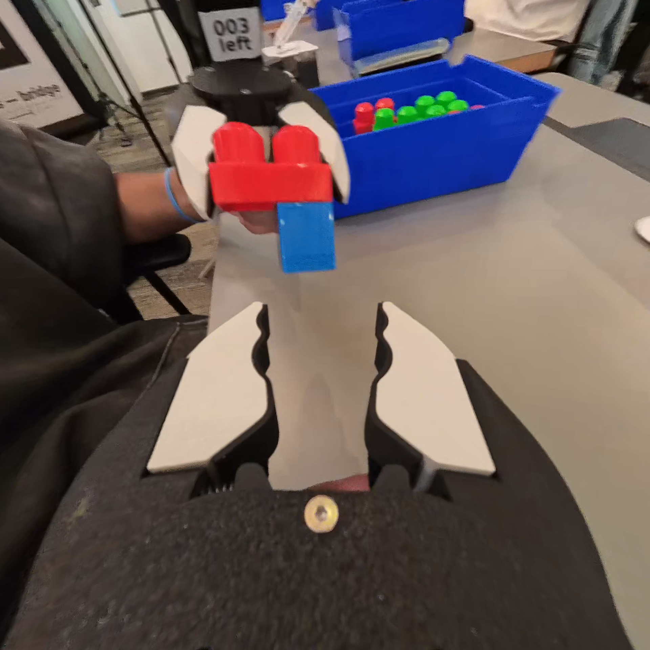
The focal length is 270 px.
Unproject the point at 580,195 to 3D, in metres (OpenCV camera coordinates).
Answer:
(0.334, -0.170, 0.357)

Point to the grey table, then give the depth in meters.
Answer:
(492,299), 0.278 meters

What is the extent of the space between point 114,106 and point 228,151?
486.8cm

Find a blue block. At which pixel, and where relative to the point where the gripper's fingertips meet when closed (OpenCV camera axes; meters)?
[306, 237], offset (-0.010, -0.040, 0.012)

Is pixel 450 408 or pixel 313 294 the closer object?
pixel 450 408

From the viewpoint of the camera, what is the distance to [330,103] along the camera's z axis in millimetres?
436

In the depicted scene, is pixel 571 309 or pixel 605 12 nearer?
pixel 571 309

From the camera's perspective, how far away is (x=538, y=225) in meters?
0.333

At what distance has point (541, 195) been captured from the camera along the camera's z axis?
36.7 centimetres

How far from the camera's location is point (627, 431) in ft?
0.642

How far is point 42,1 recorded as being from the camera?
8.614ft

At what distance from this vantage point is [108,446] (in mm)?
64

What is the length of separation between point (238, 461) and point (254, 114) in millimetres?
233

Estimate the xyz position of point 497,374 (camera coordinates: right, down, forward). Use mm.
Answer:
(146, 42, 231)

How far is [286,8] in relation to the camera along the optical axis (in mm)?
1388

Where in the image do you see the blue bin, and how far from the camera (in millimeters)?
(439,154), 336 millimeters

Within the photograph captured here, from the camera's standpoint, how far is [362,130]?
427 mm

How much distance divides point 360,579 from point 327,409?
192 mm

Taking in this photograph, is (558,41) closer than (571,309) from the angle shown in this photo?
No

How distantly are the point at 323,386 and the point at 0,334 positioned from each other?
11.81 inches
